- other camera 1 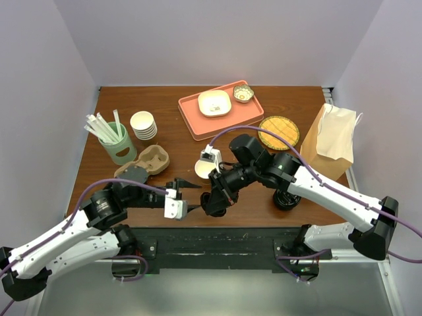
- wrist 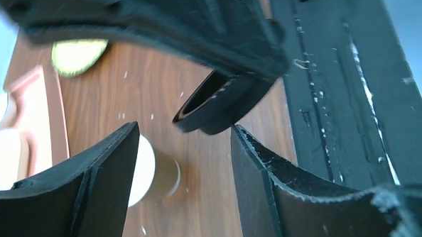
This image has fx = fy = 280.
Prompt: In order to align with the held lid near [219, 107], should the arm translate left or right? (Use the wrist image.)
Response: right

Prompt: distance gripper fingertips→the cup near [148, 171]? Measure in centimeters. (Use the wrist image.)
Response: 20.3

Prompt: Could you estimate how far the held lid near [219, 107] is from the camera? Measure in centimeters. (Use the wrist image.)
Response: 13.7

